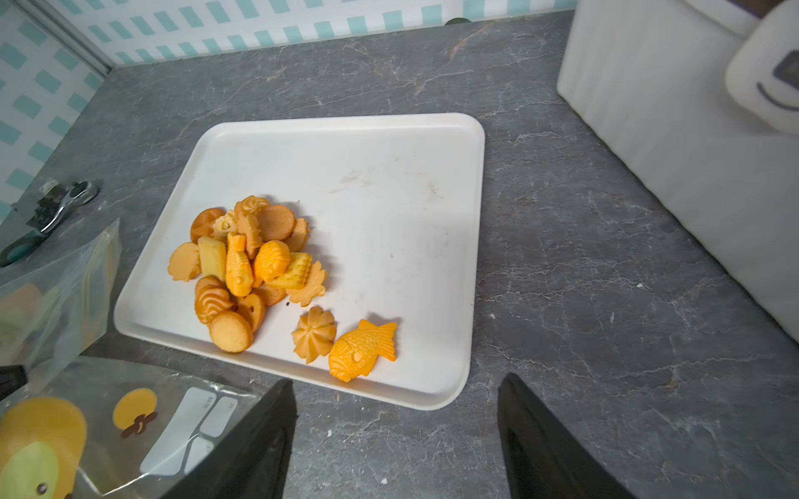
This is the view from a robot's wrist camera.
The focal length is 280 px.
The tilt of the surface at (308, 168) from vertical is 89°.
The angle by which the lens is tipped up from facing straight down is 25°.
